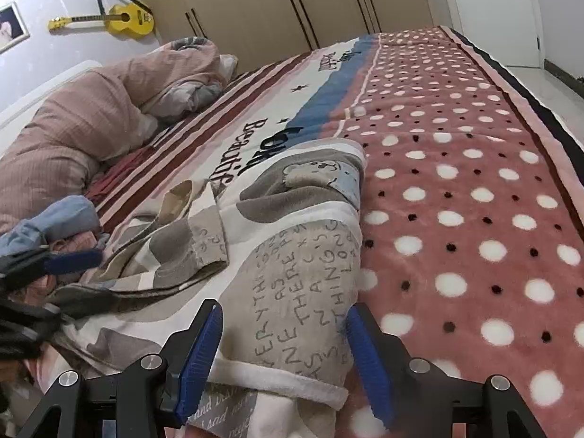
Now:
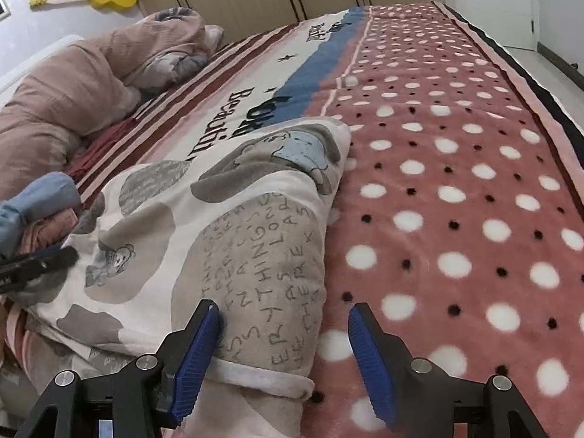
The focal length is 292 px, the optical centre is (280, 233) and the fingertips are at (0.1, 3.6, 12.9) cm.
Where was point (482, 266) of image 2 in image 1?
[477, 285]
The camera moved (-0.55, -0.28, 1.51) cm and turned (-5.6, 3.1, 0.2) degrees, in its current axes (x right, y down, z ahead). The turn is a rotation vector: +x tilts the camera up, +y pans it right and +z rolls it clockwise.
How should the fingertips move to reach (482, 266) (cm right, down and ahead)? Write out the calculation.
Same point in image 1: (477, 285)
Lens distortion: large, but it mostly cancels out here
Corrected for the turn = (477, 285) rotated by (5.6, -3.1, -0.2) degrees = (453, 254)
Parallax in x = 453 − 482 = -29 px
Pixels from centre = 453 − 280 = 173 px
Depth = (focal length × move right − pixels from centre × move ahead) ÷ parallax = (292 × (-0.55) − 173 × 1.51) ÷ (-29) = (-160.6 − 261.23) ÷ (-29) = -421.83 ÷ (-29) = 14.5 cm
Right of the camera ≈ 12.2 cm
Down from the camera ≈ 2.0 cm
Offset = (right, down, depth) − fingertips = (12.2, 2.0, 14.5) − (0.1, 3.6, 12.9) = (12.1, -1.6, 1.6) cm
If I closed now, would that point be between the fingertips? no
